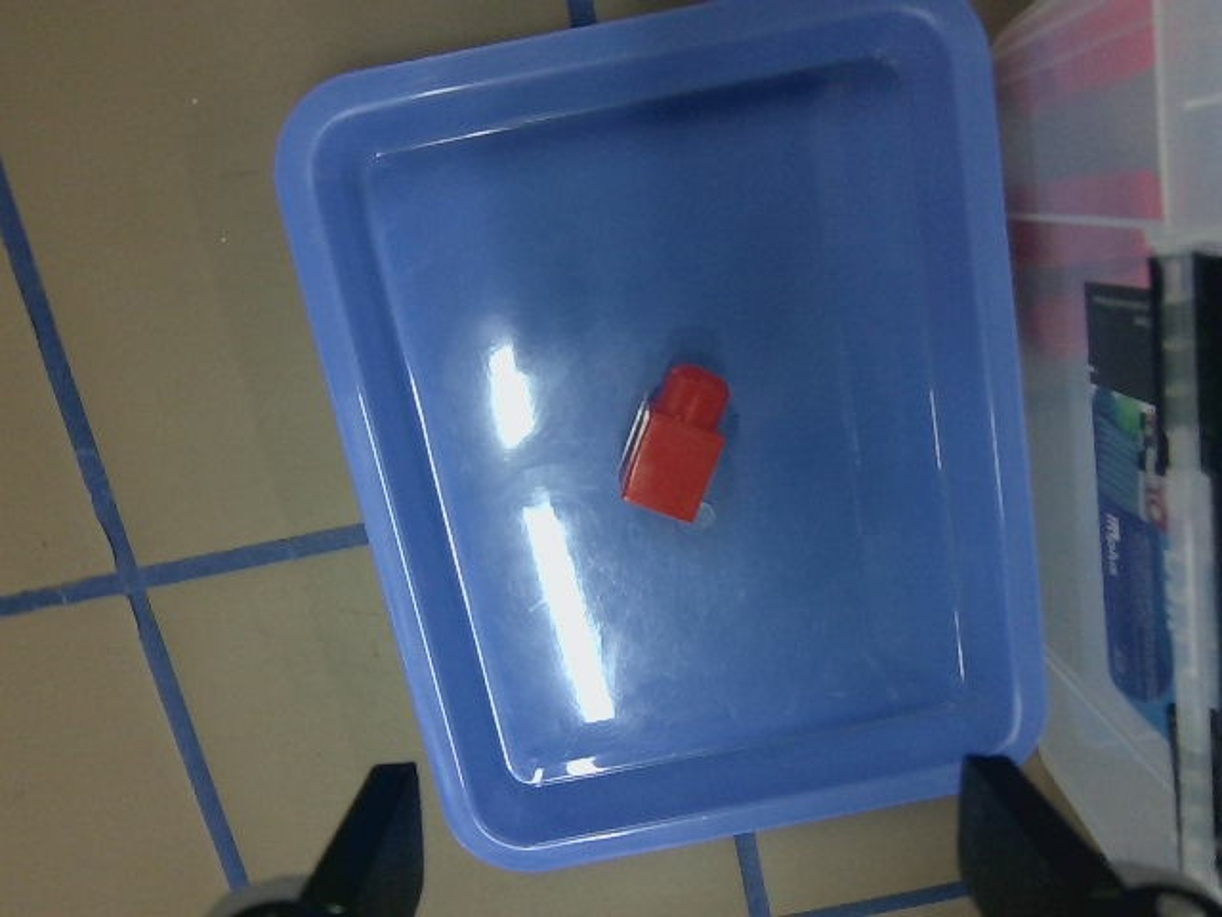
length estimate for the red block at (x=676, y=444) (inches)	2.3
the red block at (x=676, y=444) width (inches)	1.3
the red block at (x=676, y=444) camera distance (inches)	13.4
